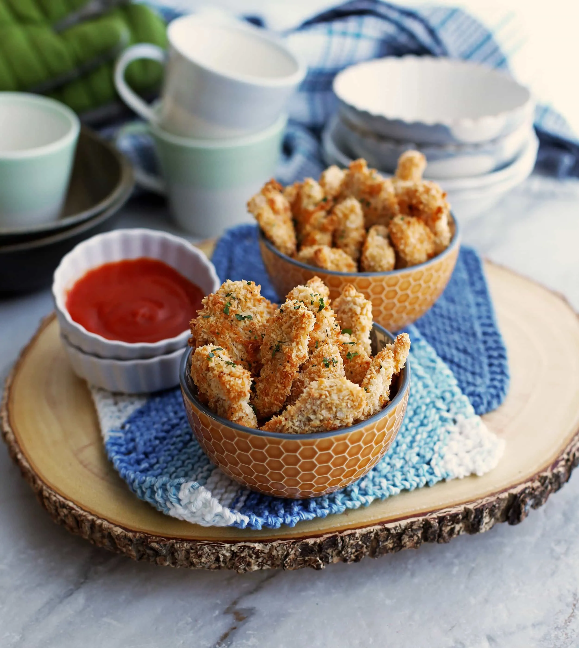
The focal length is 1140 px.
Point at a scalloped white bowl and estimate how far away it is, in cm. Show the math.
Pixel: (432, 100)
Opposite edges: (335, 92), (533, 108)
Span in the image = sqrt((533 - 335)^2 + (108 - 92)^2) = 199 px
Actual span: about 14.6 cm
Distance from the camera = focal length * actual span / span in the image = 1140 * 14.6 / 199 = 83.6 cm
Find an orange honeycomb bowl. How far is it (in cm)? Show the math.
Pixel: (297, 450)
Opposite edges: (203, 448), (394, 437)
Span in the image = sqrt((394 - 203)^2 + (448 - 437)^2) = 191 px
Actual span: about 9.2 cm
Distance from the camera = focal length * actual span / span in the image = 1140 * 9.2 / 191 = 54.9 cm
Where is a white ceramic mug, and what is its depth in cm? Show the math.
Pixel: (215, 78)
Opposite edges: (114, 81), (303, 77)
Span in the image = sqrt((303 - 114)^2 + (81 - 77)^2) = 189 px
Actual span: about 12.9 cm
Distance from the camera = focal length * actual span / span in the image = 1140 * 12.9 / 189 = 77.8 cm
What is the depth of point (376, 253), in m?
0.629
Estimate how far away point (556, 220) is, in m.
0.872
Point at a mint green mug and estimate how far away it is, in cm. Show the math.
Pixel: (210, 174)
Opposite edges: (136, 179), (275, 169)
Span in the image = sqrt((275 - 136)^2 + (179 - 169)^2) = 139 px
Actual span: about 9.9 cm
Distance from the camera = focal length * actual span / span in the image = 1140 * 9.9 / 139 = 81.2 cm
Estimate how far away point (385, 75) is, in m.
0.847
